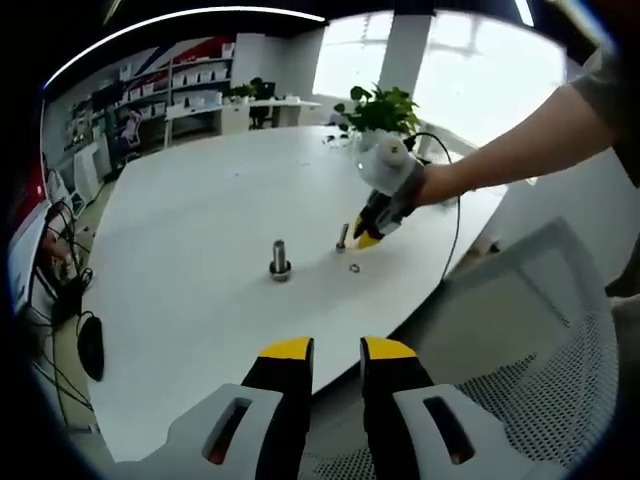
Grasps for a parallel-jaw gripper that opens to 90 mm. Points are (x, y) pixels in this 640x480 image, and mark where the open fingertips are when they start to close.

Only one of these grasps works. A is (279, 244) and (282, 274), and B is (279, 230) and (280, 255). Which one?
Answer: A

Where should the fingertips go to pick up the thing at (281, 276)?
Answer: [[262, 261], [297, 257]]

